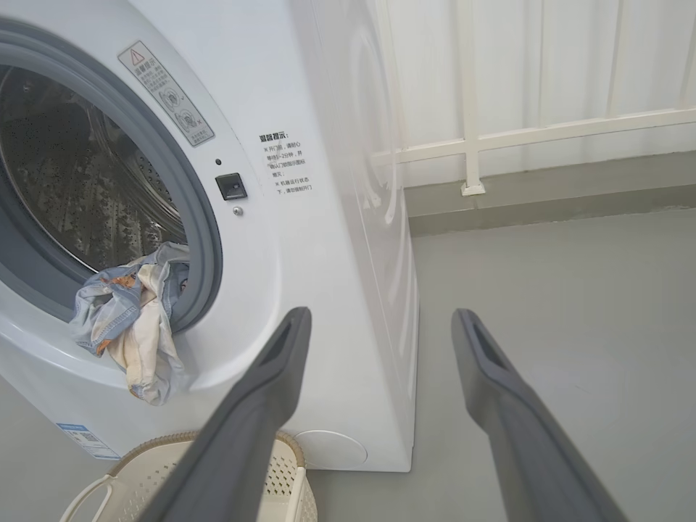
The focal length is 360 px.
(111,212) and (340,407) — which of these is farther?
(111,212)

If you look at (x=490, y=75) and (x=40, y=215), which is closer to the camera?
(x=40, y=215)

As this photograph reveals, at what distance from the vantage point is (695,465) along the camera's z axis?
40.0 centimetres

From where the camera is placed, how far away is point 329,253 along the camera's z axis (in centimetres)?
30.9

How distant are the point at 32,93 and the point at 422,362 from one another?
0.714m

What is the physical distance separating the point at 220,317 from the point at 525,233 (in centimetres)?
89.8

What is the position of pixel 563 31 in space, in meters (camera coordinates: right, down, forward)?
(0.568, -0.606, 0.933)

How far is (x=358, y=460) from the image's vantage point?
0.476 metres

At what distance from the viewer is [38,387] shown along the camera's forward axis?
526 millimetres

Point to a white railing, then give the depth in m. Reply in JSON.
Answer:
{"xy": [560, 130], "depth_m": 1.036}

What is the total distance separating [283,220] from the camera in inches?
11.82

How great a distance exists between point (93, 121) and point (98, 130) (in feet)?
0.066

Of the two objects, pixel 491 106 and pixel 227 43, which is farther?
pixel 491 106

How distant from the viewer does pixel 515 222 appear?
104.9 centimetres

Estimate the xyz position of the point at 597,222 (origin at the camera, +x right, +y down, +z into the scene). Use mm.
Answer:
(701, -111, 964)

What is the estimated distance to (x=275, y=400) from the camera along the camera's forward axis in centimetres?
7.7

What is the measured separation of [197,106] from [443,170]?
1.021m

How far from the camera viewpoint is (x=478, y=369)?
0.079m
